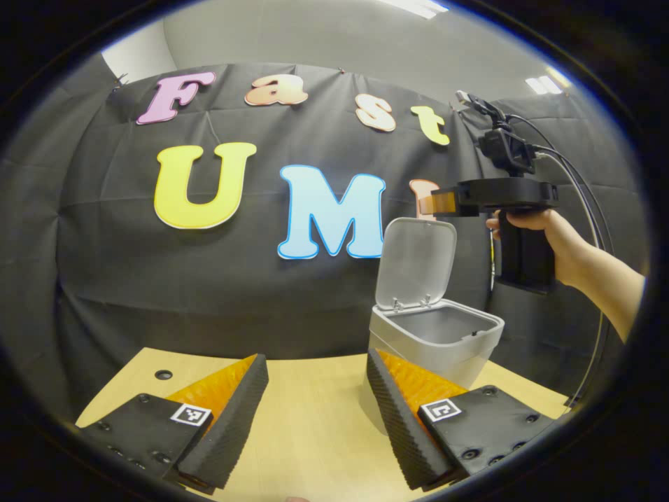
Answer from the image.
which is deeper the spot at pixel <226, 345> or the spot at pixel <427, 115>
The spot at pixel <427, 115>.
What's the depth to the spot at pixel <200, 314>?
59.8 centimetres.
Is the spot at pixel <329, 191> in excess of 43 centimetres from the lens?
Yes.
Find the distance between the spot at pixel <204, 245> and the camera.
61.1 centimetres.
Give the depth of the spot at pixel <163, 130> relative to the camera.
55.6 centimetres.
Estimate how far from the lens the spot at pixel <334, 366> is.
64.9 centimetres.
